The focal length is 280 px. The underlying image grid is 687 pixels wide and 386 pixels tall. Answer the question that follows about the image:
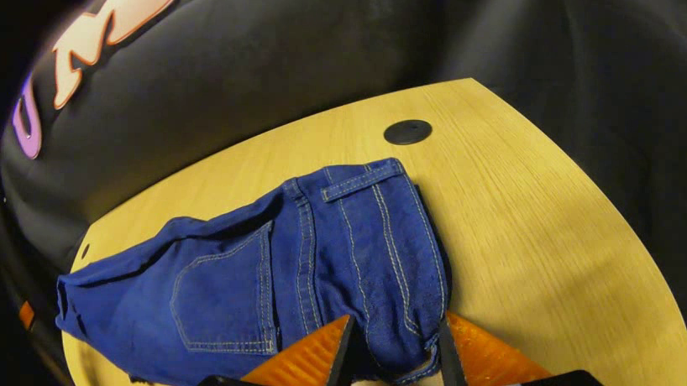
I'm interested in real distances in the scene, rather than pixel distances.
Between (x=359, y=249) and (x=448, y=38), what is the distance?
1.351 ft

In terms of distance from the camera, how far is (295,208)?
0.20 meters

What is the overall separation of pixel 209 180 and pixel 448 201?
348 millimetres

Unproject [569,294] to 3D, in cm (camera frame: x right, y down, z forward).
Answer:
(12.6, 6.5, 10.2)

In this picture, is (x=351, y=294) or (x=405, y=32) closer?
(x=351, y=294)

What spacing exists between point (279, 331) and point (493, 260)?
0.466 ft

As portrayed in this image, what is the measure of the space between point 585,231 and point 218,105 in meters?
0.50

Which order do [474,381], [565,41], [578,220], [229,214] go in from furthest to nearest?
1. [565,41]
2. [229,214]
3. [578,220]
4. [474,381]

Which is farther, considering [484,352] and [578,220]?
[578,220]

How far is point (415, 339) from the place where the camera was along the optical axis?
116 millimetres

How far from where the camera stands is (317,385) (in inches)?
2.82

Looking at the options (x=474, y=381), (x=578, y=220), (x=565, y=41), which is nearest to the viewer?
(x=474, y=381)

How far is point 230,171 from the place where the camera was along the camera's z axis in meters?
0.38

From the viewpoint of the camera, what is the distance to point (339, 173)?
0.647 ft

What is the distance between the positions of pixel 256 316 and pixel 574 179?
0.873 feet

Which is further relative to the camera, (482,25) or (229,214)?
(482,25)

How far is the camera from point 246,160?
14.95 inches

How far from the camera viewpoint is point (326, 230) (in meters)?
0.18

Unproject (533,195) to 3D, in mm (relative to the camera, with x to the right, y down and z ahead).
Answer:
(141, 0, 165)

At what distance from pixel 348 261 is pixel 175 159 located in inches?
18.74

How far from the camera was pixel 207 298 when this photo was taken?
176 millimetres

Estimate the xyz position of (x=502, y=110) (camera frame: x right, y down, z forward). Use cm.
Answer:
(18.2, -11.7, 26.6)

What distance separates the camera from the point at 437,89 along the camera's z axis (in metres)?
0.36
